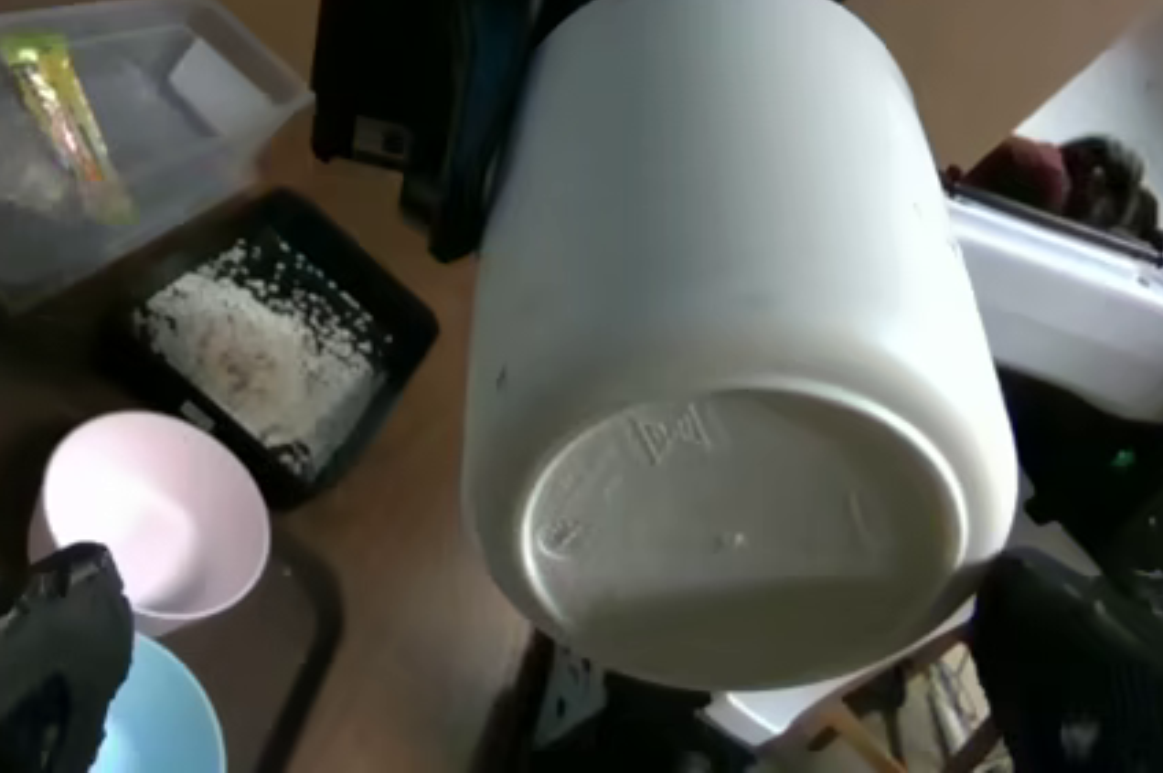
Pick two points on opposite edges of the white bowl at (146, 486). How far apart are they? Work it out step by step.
True size ≈ 12.1 cm
Opposite edges: (55, 450), (251, 586)
Size in the image = sqrt((251 - 55)^2 + (586 - 450)^2) = 239 px
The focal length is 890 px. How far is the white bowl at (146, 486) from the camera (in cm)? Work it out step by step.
Depth = focal length * true size / size in the image = 890 * 12.1 / 239 = 45.1 cm
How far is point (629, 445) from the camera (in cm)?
8.7
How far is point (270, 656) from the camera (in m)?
0.498
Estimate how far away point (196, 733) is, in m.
0.400
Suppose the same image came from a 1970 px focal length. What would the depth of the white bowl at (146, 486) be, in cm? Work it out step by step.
Depth = focal length * true size / size in the image = 1970 * 12.1 / 239 = 99.7 cm
